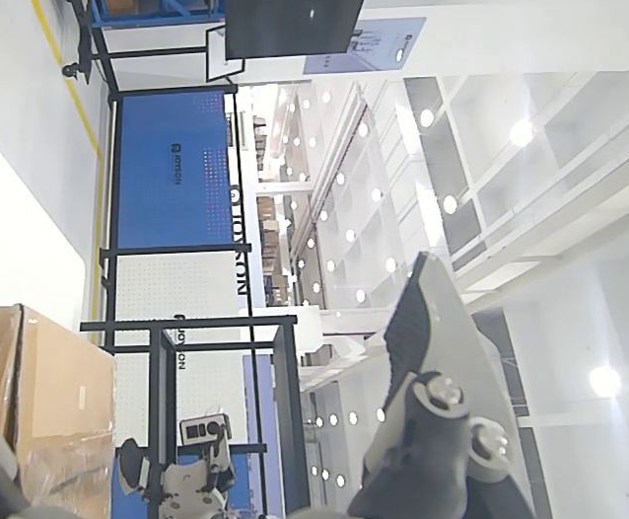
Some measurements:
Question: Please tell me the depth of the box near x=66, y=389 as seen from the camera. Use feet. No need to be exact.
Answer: 1 ft.

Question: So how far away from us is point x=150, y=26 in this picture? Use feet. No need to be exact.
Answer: 10 ft.

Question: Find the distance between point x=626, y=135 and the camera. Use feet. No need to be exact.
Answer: 16 ft.

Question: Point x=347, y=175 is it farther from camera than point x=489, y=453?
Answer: Yes.

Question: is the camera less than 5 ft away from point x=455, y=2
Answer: No.

